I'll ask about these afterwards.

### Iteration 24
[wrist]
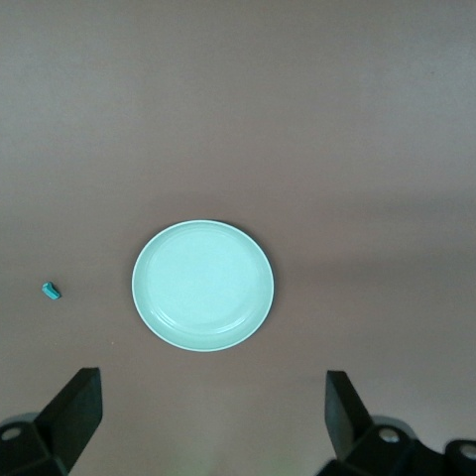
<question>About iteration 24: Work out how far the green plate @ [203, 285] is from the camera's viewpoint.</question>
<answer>559 millimeters</answer>

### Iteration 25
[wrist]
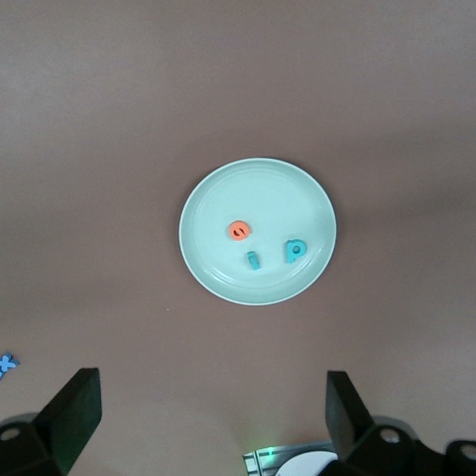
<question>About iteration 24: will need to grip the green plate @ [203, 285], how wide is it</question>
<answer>199 millimeters</answer>
